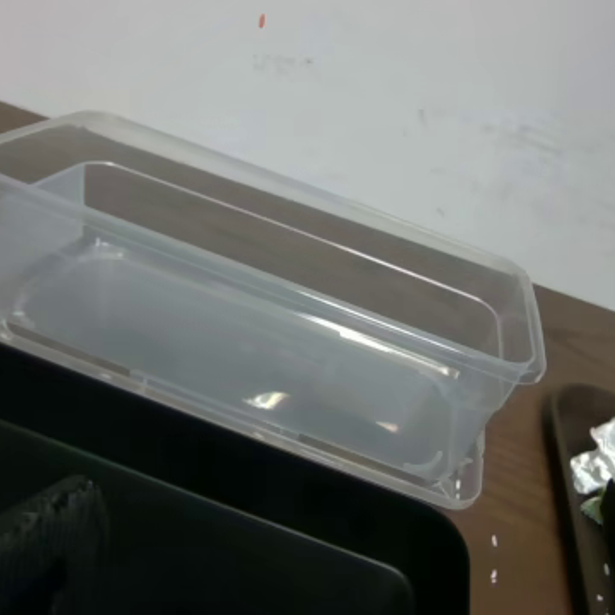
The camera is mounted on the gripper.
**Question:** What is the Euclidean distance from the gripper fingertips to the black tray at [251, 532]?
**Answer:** The fingertips are 7.7 in from the black tray at [251, 532].

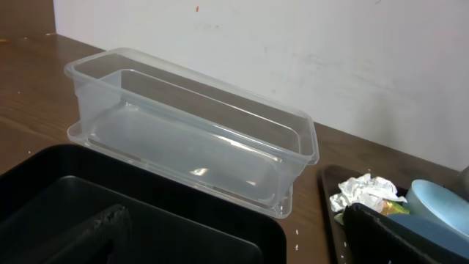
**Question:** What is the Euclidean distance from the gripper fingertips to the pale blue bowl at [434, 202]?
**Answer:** The fingertips are 17.5 in from the pale blue bowl at [434, 202].

